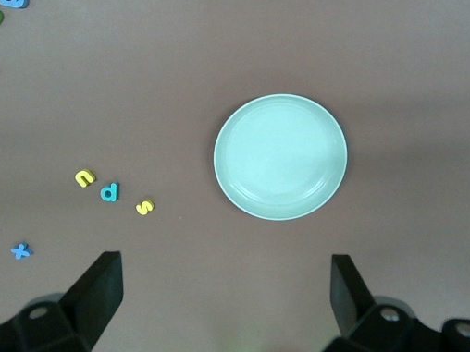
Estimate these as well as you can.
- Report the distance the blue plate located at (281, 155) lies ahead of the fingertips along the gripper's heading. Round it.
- About 39 centimetres along the axis.
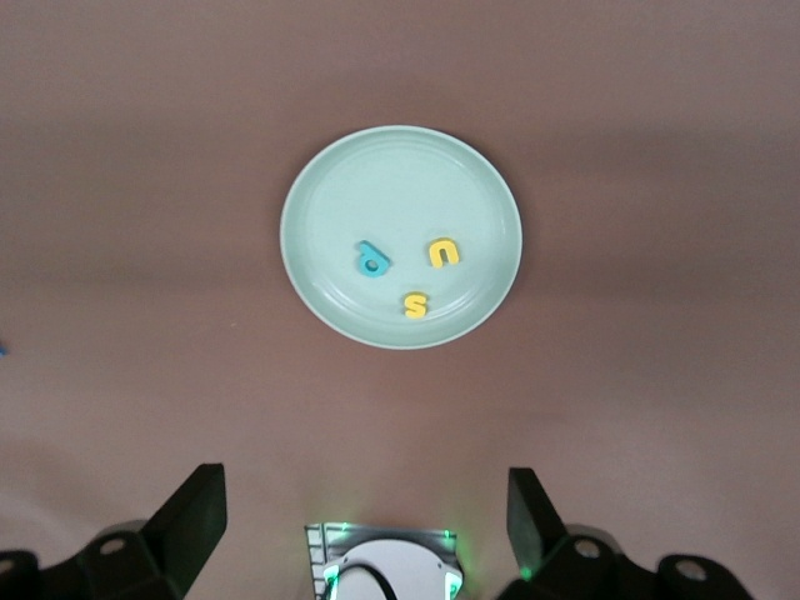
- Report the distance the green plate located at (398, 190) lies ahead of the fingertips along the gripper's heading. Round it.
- About 25 centimetres along the axis.
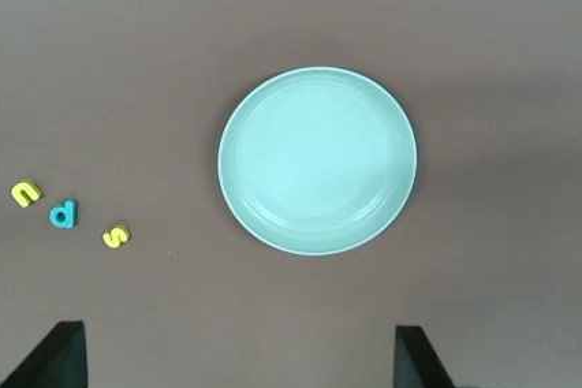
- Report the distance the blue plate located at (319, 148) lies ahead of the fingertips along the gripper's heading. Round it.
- About 39 centimetres along the axis.
